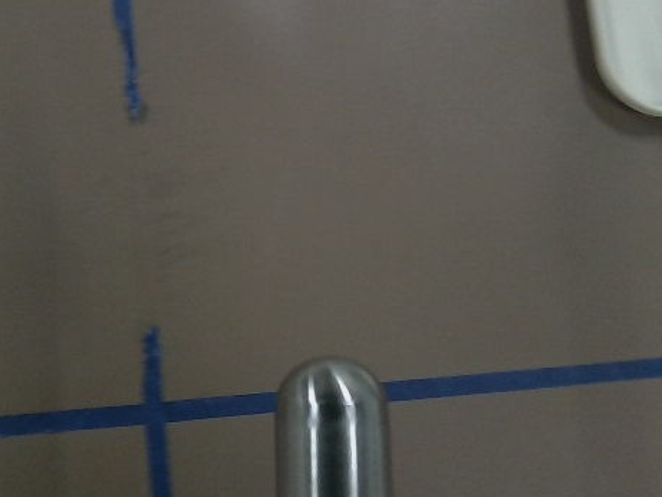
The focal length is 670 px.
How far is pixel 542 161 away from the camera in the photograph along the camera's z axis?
0.365 m

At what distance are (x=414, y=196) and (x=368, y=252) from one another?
3.9 centimetres

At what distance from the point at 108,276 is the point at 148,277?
2.0cm

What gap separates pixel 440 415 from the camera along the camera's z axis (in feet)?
1.099

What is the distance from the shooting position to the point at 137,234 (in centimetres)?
32.8

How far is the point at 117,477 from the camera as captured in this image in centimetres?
30.8

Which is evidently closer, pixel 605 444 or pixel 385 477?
pixel 385 477

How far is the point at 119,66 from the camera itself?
1.118ft

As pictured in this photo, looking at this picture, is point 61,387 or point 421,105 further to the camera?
point 421,105

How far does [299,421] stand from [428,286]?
0.220m

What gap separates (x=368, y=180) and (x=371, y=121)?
32 mm

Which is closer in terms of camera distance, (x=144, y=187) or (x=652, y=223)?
(x=144, y=187)

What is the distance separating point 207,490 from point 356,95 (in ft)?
0.699

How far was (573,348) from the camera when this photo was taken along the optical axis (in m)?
0.350

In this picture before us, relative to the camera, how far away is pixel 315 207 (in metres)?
0.343

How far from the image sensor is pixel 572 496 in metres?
0.338

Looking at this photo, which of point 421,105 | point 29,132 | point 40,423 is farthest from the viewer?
point 421,105

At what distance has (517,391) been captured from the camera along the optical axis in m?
0.343

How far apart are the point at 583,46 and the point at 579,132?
1.98 inches

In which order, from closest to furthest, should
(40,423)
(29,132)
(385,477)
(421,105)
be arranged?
1. (385,477)
2. (40,423)
3. (29,132)
4. (421,105)

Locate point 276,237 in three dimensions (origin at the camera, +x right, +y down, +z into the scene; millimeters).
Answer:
(-28, -5, 338)

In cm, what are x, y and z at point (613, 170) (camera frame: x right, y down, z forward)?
(15.2, -4.2, 37.0)

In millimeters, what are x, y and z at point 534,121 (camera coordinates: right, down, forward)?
(110, -68, 368)
